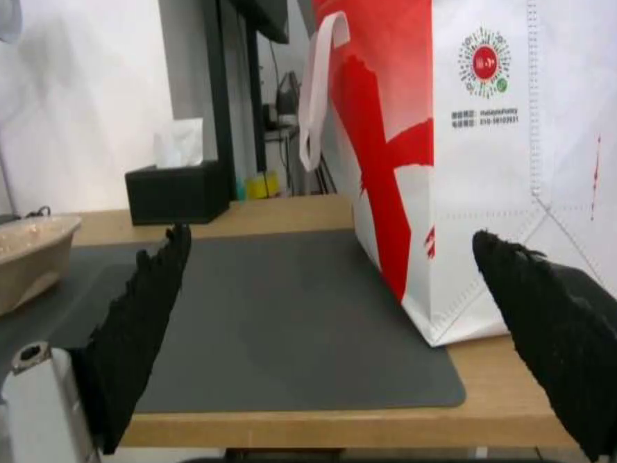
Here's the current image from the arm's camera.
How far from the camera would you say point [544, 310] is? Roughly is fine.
0.09 meters.
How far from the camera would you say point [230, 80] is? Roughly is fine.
1.15 meters.
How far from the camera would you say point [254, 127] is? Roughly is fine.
1.49 meters.
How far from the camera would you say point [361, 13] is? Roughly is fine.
0.33 meters.
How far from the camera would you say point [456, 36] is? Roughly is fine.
0.29 meters.
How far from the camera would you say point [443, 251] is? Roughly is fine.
0.31 meters.
